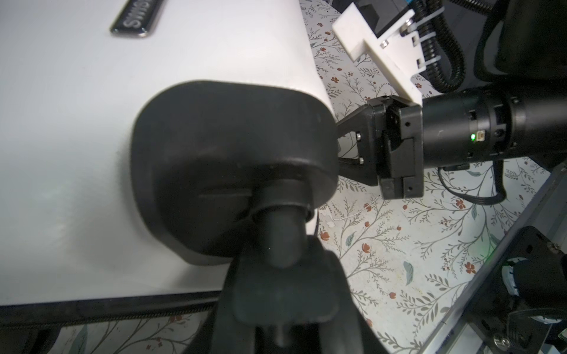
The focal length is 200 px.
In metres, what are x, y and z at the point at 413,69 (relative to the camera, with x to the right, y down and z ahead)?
(0.103, -0.081, 0.159)

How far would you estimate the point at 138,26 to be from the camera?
9.0cm

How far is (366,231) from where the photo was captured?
0.280 meters

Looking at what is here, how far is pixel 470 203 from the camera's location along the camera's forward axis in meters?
0.320

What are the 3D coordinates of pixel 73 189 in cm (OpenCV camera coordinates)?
(-7.0, 0.4, 6.6)

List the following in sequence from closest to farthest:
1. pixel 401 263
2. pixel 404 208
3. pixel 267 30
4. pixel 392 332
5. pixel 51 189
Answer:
pixel 51 189, pixel 267 30, pixel 392 332, pixel 401 263, pixel 404 208

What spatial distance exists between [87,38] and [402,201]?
0.359 meters

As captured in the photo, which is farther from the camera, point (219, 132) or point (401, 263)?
point (401, 263)

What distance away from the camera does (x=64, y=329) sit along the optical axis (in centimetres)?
19.6

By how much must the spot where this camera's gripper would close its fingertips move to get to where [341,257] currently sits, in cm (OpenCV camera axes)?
(7.6, 4.6, 16.5)

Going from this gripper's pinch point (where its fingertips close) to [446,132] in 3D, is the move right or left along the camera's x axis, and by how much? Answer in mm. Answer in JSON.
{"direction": "right", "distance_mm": 123}

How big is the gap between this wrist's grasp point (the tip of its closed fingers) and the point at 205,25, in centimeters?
12.7

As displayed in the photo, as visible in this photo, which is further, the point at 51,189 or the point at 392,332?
the point at 392,332

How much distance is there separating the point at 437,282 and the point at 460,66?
239 millimetres

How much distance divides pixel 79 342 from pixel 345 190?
0.342 metres

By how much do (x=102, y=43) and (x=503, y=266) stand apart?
45.0 cm

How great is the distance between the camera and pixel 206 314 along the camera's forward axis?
21.4 cm

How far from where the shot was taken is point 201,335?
2.49 inches

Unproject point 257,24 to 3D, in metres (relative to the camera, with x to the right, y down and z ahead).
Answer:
(-0.014, -0.076, 0.105)

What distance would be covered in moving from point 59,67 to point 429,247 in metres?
0.378

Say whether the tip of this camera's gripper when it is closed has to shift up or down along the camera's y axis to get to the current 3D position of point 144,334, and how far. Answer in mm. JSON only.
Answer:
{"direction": "down", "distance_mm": 98}

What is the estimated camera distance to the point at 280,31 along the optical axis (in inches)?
4.23

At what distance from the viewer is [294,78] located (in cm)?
8.9

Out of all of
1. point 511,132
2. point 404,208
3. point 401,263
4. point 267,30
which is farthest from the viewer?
point 404,208

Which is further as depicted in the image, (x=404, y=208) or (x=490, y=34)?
(x=404, y=208)

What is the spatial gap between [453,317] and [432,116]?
9.48 inches

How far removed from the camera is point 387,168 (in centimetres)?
16.4
